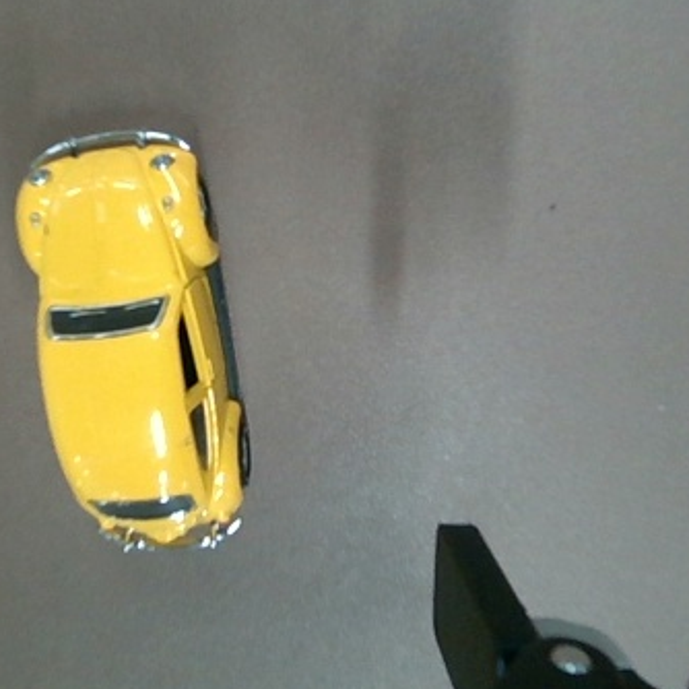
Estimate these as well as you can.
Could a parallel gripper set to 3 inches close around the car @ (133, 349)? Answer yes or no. Yes.
